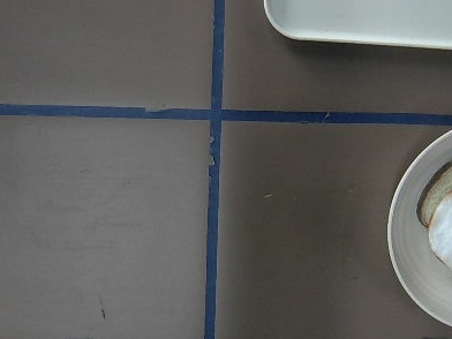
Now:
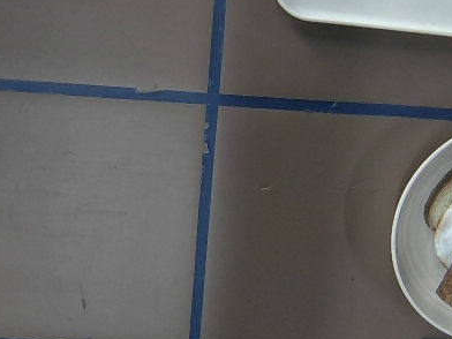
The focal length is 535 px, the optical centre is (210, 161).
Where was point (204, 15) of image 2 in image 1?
[205, 39]
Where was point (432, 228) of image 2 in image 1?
[426, 225]
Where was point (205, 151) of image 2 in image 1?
[211, 163]
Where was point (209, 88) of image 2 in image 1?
[212, 104]
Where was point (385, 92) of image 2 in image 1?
[374, 101]
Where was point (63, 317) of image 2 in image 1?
[84, 327]
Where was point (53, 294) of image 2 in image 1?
[74, 305]
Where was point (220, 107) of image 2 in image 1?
[223, 122]
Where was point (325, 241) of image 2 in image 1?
[327, 243]
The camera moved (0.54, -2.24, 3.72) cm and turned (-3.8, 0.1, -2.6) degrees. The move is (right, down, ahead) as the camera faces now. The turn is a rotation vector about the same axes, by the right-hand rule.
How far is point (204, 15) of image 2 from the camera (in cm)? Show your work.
Match in image 1: (205, 39)
Lens distortion: small
With the camera's turn undone = (205, 39) rotated by (3.8, -0.1, 2.6) degrees = (210, 1)
Shift in y = 1 − 15 = -14 px
Pixels from centre = 1 − 161 = -160 px
Depth = (focal length × move down − pixels from centre × move ahead) ÷ shift = (535 × (-2.24) − (-160) × 3.72) ÷ (-14) = (-1198.4 − (-595.2)) ÷ (-14) = -603.2 ÷ (-14) = 43.1 cm
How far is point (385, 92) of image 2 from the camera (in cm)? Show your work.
Match in image 1: (374, 101)
Lens distortion: small
With the camera's turn undone = (374, 101) rotated by (3.8, -0.1, 2.6) degrees = (378, 72)
Shift in y = 72 − 92 = -20 px
Pixels from centre = 72 − 161 = -89 px
Depth = (focal length × move down − pixels from centre × move ahead) ÷ shift = (535 × (-2.24) − (-89) × 3.72) ÷ (-20) = (-1198.4 − (-331.08)) ÷ (-20) = -867.32 ÷ (-20) = 43.4 cm
